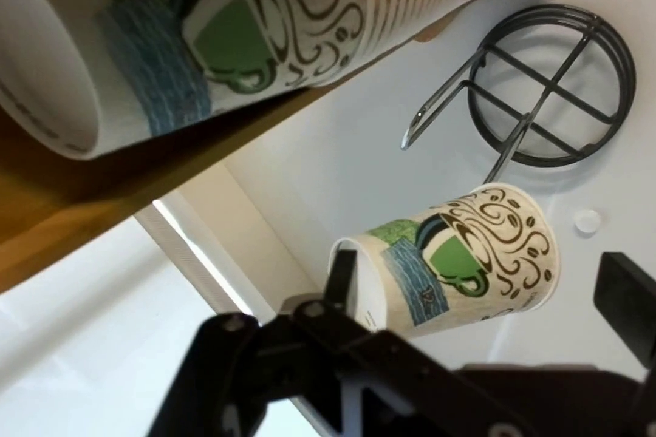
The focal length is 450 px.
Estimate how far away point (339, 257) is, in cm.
14.8
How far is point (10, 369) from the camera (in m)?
0.63
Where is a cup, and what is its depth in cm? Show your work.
Location: (485, 243)
Opposite edges: (429, 208), (465, 324)
Apparent size = sqrt((465 - 429)**2 + (324 - 208)**2) = 121 px
True size ~ 6.8 cm
Depth = focal length * true size / apparent size = 450 * 6.8 / 121 = 25.3 cm
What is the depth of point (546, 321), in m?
0.65
